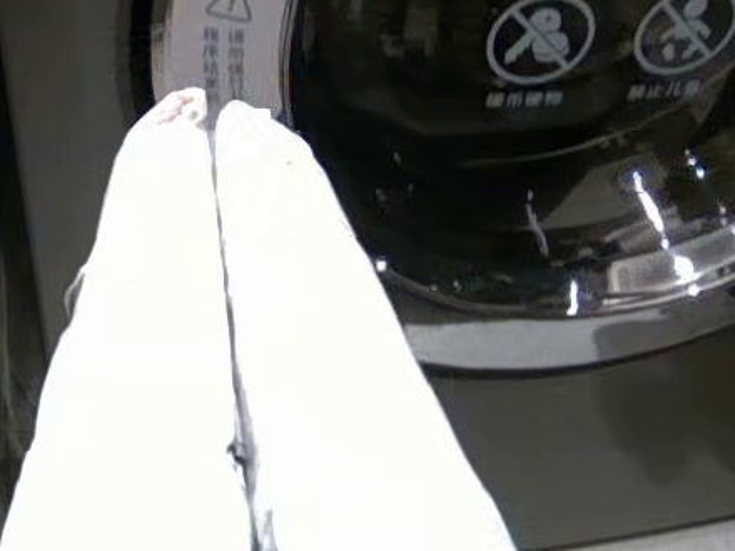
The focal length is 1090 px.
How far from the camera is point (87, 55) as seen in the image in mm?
516

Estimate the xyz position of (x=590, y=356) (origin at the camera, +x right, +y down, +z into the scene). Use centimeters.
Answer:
(14.1, 5.2, 78.5)

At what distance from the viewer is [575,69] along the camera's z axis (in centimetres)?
61.1

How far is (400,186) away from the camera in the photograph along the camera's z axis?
64.8cm

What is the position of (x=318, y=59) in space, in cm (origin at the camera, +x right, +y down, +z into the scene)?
(-2.6, -10.9, 55.5)

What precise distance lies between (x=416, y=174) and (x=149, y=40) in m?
0.192

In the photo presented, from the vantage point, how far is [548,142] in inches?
25.66

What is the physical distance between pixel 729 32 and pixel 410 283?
214mm

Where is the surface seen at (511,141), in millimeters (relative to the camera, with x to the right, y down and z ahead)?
(76, -76, 643)

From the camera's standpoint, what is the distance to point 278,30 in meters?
0.523

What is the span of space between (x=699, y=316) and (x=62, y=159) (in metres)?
0.429

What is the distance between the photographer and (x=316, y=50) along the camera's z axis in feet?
1.806

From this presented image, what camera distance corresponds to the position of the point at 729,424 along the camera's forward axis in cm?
95.2

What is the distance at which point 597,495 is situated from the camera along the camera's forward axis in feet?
3.236

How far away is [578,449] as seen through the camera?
3.010 feet
